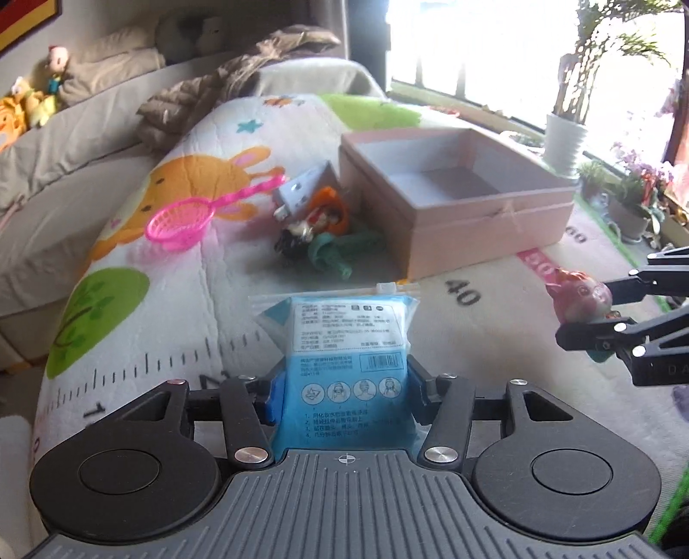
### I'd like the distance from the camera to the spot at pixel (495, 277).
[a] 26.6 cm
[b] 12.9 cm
[a]

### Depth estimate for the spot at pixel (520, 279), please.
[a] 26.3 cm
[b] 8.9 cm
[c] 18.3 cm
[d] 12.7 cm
[a]

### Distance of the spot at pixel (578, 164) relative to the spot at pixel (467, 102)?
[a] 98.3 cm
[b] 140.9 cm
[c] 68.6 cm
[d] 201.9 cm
[b]

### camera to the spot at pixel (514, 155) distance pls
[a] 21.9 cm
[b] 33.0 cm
[b]

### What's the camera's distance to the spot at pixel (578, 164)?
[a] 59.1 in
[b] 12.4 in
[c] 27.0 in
[a]

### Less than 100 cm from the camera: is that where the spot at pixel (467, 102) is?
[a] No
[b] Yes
[a]

